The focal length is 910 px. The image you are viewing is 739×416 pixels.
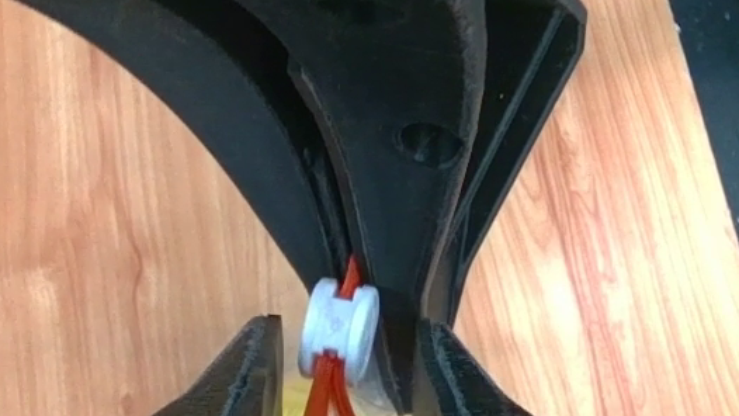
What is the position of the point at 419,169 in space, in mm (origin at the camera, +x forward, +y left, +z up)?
(121, -6, 5)

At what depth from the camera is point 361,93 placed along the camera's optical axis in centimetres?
10.7

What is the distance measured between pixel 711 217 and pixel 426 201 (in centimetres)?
28.0

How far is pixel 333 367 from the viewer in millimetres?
137

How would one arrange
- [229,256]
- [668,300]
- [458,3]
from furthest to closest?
[229,256]
[668,300]
[458,3]

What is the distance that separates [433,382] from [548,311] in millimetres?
265

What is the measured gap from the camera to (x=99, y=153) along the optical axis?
1.359ft

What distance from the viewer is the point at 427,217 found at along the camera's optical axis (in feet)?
0.42

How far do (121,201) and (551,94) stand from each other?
0.913 ft

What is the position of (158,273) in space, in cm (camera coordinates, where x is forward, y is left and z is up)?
(39.6, 9.2, -2.9)

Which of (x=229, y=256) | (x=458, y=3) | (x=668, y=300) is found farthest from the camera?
(x=229, y=256)

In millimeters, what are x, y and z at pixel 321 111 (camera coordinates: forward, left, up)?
(114, 6, 12)

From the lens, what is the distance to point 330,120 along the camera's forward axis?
0.12 meters

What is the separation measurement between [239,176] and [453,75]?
0.151 feet

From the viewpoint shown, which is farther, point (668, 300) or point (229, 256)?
point (229, 256)

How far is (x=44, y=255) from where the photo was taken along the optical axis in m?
0.41

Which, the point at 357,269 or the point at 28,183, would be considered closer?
the point at 357,269

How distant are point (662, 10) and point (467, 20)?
33.9 centimetres

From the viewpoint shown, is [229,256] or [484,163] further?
[229,256]

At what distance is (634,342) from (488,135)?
23.8 cm

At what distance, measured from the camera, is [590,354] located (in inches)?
14.39

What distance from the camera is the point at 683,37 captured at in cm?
40.2

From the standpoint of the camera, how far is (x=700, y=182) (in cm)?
37.7
